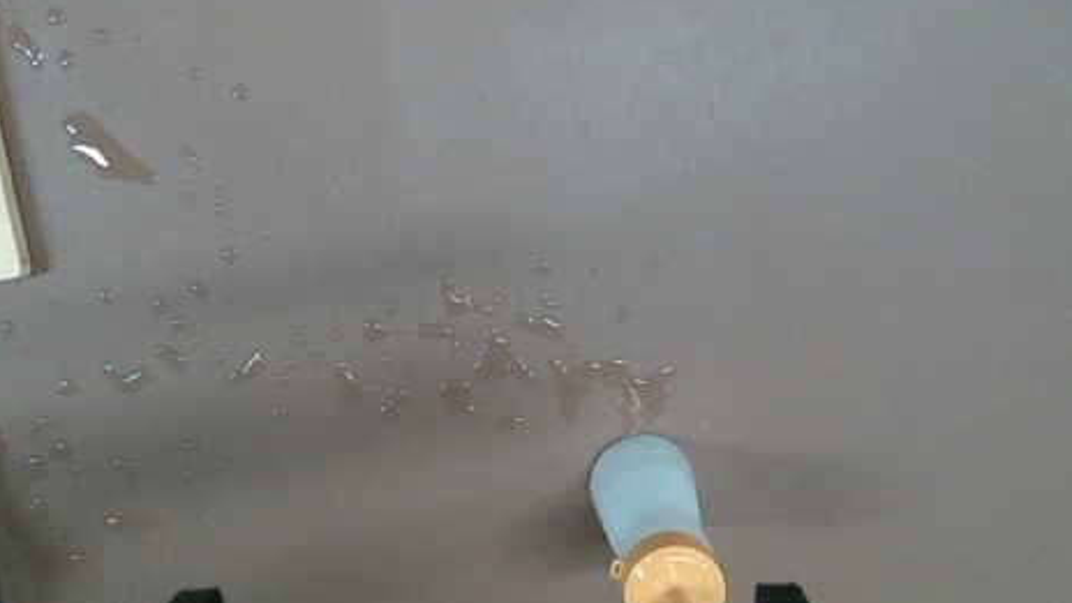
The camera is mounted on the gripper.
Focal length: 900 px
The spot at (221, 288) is 0.0 inches above the tabletop.
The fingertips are 17.3 inches off the tabletop.
